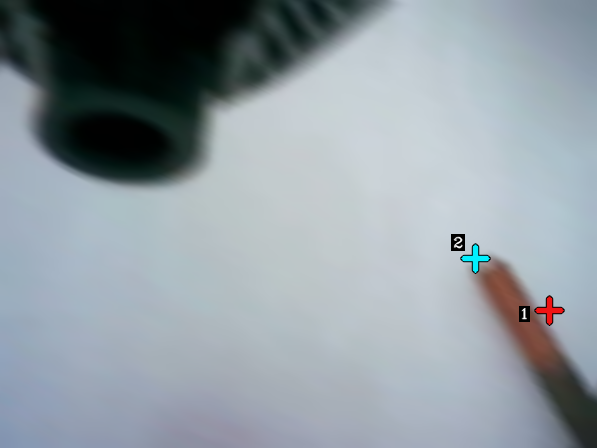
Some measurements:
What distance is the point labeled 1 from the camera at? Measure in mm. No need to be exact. 229
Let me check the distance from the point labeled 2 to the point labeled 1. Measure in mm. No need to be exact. 48
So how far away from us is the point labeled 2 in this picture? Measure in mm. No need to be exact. 230
